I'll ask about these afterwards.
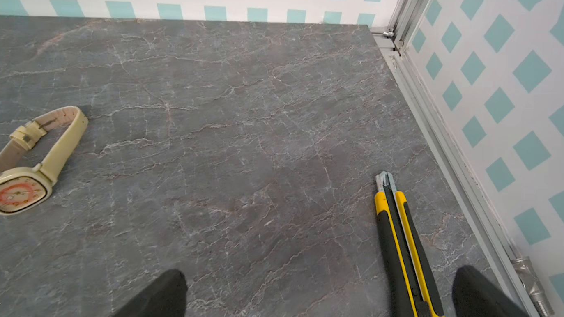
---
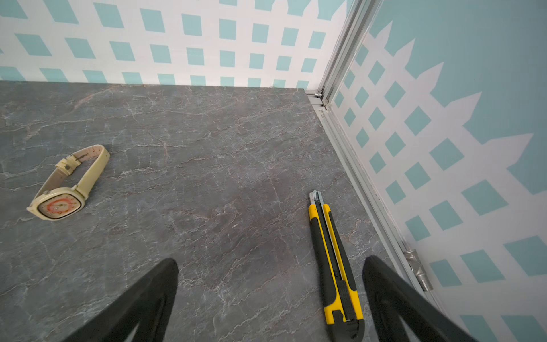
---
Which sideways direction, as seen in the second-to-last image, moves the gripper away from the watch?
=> right
